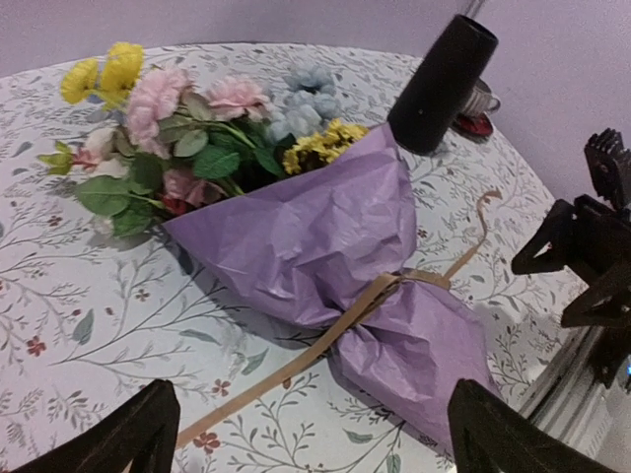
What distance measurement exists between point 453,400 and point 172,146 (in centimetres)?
25.8

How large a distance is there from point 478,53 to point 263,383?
1.469 ft

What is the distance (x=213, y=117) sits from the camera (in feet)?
0.849

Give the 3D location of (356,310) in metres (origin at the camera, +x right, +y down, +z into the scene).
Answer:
(0.033, 0.059, 0.248)

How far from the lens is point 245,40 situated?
0.549 m

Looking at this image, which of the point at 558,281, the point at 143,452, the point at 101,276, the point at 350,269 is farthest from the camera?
the point at 558,281

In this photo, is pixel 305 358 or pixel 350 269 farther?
pixel 305 358

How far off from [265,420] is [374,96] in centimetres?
53.0

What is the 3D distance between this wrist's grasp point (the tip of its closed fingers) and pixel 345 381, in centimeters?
19.7

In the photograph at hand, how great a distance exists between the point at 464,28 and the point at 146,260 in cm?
45.1

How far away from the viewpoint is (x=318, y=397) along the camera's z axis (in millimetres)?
258

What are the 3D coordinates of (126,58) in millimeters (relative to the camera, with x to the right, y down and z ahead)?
(-188, -175, 272)

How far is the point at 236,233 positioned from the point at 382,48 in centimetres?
67.9

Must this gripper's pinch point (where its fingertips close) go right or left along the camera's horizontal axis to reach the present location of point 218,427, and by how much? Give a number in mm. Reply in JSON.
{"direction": "left", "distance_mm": 73}

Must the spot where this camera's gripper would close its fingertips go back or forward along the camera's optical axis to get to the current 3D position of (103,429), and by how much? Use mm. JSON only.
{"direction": "back", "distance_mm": 34}

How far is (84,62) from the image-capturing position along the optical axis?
0.806 ft

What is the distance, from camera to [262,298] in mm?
239

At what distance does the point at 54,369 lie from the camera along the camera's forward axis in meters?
0.199

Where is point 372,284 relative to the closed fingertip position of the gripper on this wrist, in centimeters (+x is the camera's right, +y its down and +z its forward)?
(4.3, -1.4, 14.8)

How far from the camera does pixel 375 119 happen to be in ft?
1.688

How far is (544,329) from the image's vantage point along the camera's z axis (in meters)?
0.376

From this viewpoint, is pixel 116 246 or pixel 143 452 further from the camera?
pixel 116 246

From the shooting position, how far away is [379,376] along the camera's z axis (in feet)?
0.786

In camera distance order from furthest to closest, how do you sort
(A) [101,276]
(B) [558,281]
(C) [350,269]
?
(B) [558,281], (A) [101,276], (C) [350,269]

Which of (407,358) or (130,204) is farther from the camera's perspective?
(130,204)

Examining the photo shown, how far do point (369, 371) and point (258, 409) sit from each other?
9.2cm

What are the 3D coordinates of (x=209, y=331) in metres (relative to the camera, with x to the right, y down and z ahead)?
(-0.086, 0.083, 0.263)
